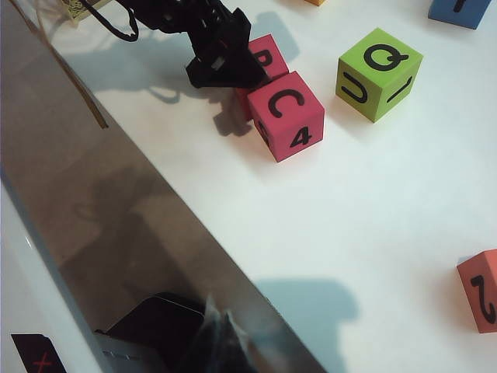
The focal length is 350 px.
(1) Determine if the end effector, advanced 10 cm along its pointing direction, would still be short of the green block at column 378, row 69.
Solution: Yes
(2) Determine if the end effector, advanced 19 cm along its pointing direction, would still be short of the blue block at column 464, row 13.
Solution: Yes
(3) How far left or right should I steer the arm to line up with the green block at column 378, row 69? Roughly is fine. Reply in plain English.
Solution: From here, 11 cm right.
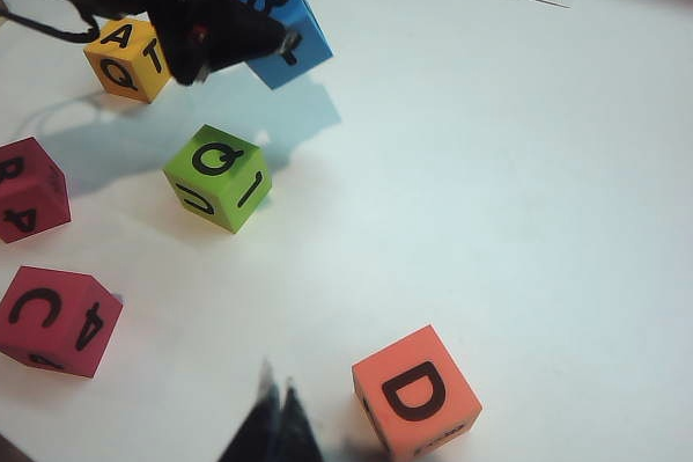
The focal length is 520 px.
(4) Determine if the end effector, advanced 56 cm along its pointing direction, would still be short of the lime-green block at column 219, row 176.
Solution: No
(5) Determine if the end effector, advanced 22 cm along its pointing direction, would still be short of the yellow block at column 126, row 58.
Solution: Yes
(6) How far left or right should I steer the arm to line up with the lime-green block at column 219, row 176? Roughly is fine. Reply in plain English.
Solution: From here, 7 cm left.
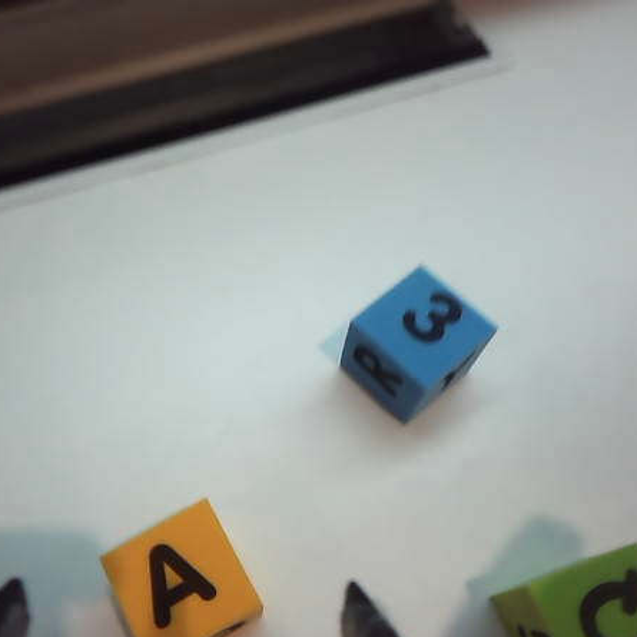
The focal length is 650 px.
(7) Determine if the end effector, advanced 10 cm along its pointing direction, would still be short of the blue block.
Solution: Yes
(8) How far left or right should I steer the arm to line up with the blue block? Roughly is fine. Reply in plain English.
Solution: From here, 9 cm right.
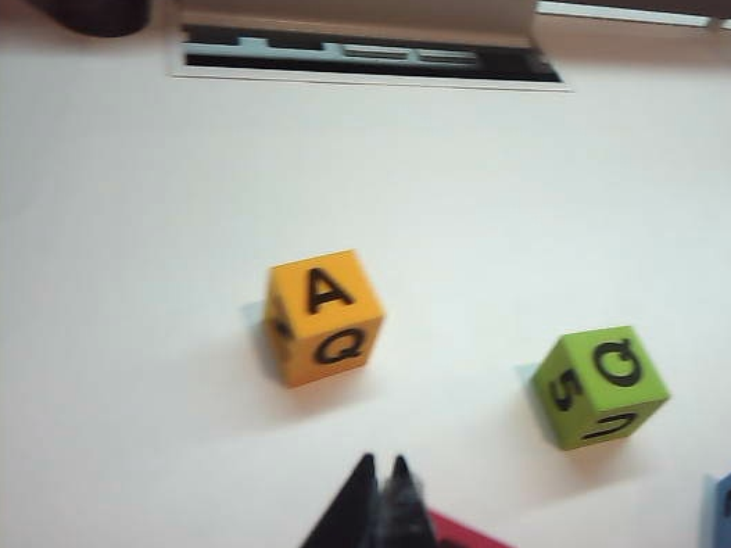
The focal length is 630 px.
(9) Determine if the end effector, advanced 10 cm along its pointing direction, would still be short of the block at column 599, row 386.
Solution: Yes
(10) How far left or right should I steer the arm to line up with the block at column 599, row 386? Roughly is fine. Reply in plain English.
Solution: From here, 10 cm right.
